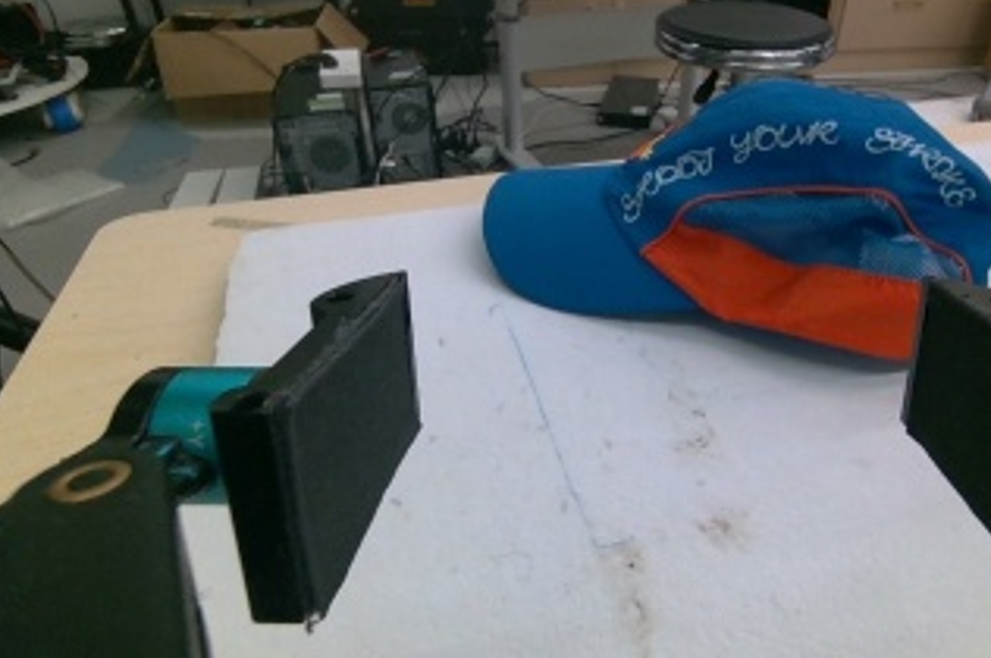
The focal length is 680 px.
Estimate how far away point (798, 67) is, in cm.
114.9
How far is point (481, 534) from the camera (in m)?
0.23
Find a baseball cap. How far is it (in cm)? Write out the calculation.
Position in the image: (773, 224)
Edges: (731, 319), (766, 81)
Span in the image = sqrt((766 - 731)^2 + (319 - 81)^2) = 241 px
Physical span: about 11.8 cm
Distance = focal length * physical span / span in the image = 680 * 11.8 / 241 = 33.3 cm
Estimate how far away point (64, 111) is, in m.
2.20
